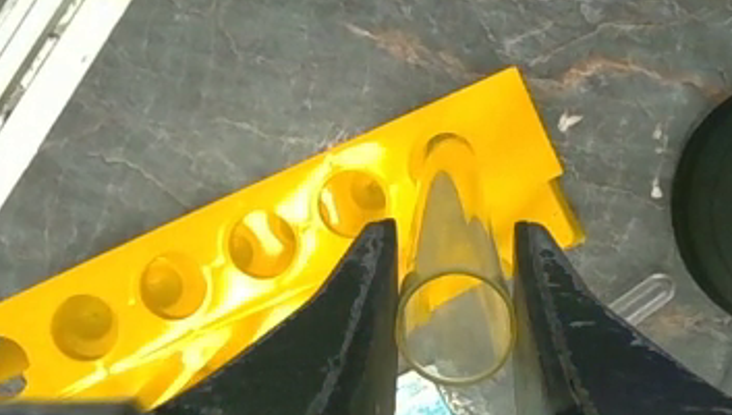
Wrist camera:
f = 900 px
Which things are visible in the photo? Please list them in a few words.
Yellow rack, clear tubes, black gripper fingers, dark round object, grey surface.

Would you say the spot at pixel 652,376 lies more than 14 centimetres from where the camera is?
No

Depth reading at the spot at pixel 598,123? In cm, please. Roughly is fine.
37

the depth at the yellow rack @ 200,287? In cm, please. Roughly is fine.
30

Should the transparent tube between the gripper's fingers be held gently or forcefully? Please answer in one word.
Gently

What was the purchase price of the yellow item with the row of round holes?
The price of the yellow item cannot be determined from this photo.

